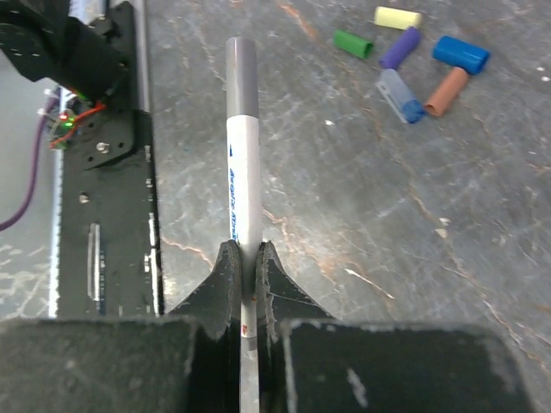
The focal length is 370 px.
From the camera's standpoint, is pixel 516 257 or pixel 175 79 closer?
pixel 516 257

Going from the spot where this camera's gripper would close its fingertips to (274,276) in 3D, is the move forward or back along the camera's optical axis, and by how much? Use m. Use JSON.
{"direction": "back", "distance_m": 0.045}

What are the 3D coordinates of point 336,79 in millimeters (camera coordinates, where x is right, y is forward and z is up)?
(46, 287, 97)

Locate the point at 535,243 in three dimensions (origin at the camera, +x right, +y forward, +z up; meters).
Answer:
(0.141, 0.209, -0.020)

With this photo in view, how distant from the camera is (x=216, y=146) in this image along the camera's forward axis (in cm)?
31.5

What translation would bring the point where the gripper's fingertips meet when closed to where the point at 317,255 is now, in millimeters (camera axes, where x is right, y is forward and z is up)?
(38, 106, -16)

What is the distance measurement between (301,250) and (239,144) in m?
0.134

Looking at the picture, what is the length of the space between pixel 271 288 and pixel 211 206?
0.698 feet

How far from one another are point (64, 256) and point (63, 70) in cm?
17.3

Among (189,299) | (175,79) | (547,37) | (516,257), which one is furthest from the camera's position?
(175,79)

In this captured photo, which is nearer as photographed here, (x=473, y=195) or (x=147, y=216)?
(x=473, y=195)

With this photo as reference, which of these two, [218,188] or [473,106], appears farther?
[218,188]

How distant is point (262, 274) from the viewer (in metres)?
0.109

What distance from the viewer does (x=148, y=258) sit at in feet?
1.018

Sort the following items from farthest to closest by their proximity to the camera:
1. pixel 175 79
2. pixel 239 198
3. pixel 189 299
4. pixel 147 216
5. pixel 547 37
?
pixel 175 79 > pixel 147 216 > pixel 547 37 > pixel 239 198 > pixel 189 299

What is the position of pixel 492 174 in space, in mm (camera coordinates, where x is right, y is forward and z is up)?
(129, 227, 19)

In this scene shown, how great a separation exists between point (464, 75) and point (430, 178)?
69mm

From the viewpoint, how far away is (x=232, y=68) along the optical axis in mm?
141

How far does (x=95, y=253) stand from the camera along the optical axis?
333mm

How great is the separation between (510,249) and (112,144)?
13.03 inches

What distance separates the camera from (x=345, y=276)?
24.4 cm

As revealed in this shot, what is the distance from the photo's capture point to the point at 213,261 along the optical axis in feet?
0.937

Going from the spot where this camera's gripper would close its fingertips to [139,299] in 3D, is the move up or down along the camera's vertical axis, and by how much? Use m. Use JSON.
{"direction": "down", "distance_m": 0.060}

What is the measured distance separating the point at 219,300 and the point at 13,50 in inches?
12.39

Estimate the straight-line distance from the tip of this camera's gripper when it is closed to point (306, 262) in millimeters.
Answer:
114

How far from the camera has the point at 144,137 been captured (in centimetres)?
34.9

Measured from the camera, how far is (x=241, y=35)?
0.339 m
